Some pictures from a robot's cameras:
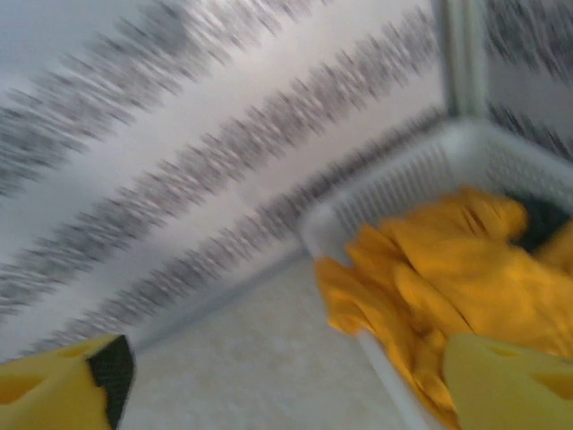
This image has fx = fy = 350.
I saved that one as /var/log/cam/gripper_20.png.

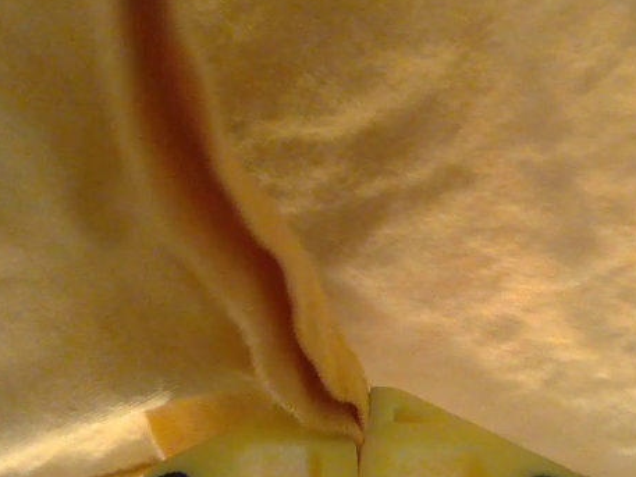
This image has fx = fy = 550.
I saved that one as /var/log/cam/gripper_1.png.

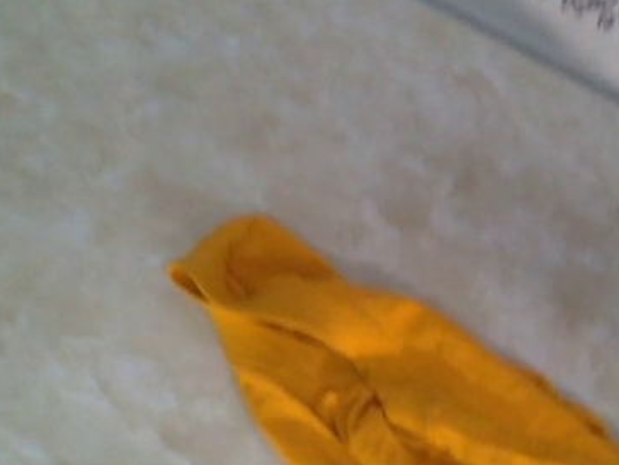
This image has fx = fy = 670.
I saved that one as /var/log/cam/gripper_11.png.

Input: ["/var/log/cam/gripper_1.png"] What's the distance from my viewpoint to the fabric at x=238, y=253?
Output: About 9.9 cm.
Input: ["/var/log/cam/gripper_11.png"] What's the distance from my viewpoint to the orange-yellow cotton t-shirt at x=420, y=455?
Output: About 34.0 cm.
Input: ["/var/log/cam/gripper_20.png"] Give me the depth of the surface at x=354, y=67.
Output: About 41.3 cm.
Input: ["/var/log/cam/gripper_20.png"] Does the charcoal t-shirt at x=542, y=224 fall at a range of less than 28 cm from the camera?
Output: No.
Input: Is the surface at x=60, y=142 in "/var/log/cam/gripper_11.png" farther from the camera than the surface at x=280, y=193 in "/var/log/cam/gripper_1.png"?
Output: Yes.
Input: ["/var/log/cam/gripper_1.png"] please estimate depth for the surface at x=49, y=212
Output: About 9.4 cm.
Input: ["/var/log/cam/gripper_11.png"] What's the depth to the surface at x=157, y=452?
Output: About 34.2 cm.
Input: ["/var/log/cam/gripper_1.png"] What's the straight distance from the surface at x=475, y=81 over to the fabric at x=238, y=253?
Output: About 5.2 cm.
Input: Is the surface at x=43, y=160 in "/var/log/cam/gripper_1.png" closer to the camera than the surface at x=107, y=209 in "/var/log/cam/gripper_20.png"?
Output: Yes.
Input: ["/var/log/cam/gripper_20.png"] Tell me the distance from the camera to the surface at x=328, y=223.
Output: About 45.4 cm.
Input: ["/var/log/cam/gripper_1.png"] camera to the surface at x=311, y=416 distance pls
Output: About 8.0 cm.
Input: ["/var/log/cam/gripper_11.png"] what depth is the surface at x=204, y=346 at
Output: About 37.4 cm.
